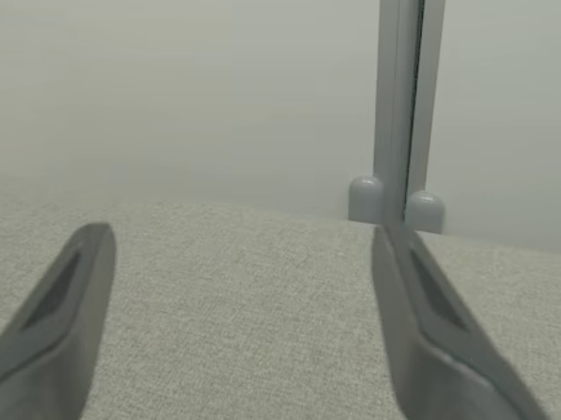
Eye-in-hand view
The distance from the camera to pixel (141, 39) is 71.8 centimeters.
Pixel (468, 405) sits 7.8 centimeters from the camera.
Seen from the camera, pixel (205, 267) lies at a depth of 35.6 centimeters.
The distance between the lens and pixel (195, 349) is 29.3 centimeters.
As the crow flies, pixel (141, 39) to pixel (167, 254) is 42.5 centimeters.
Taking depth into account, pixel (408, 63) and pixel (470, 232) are 18.9 centimeters apart.
